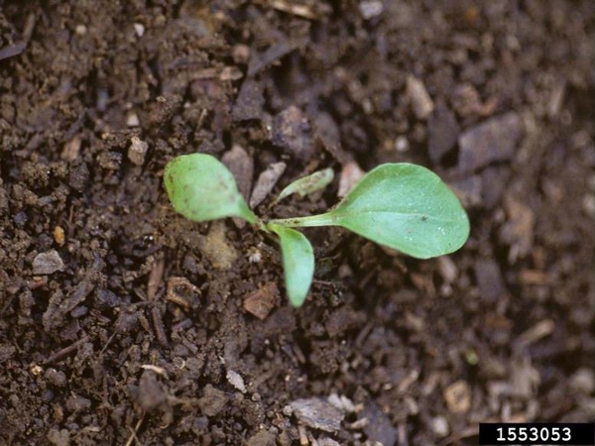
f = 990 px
the green leaf at pixel column 401, row 212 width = 1.2 cm.
the seedling at pixel column 364, row 210 length estimate = 4.1 cm.
the green leaf at pixel column 401, row 212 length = 2.7 cm.
distance the small pebble at pixel column 317, row 414 to the green leaf at pixel column 401, row 212 = 3.1 cm.
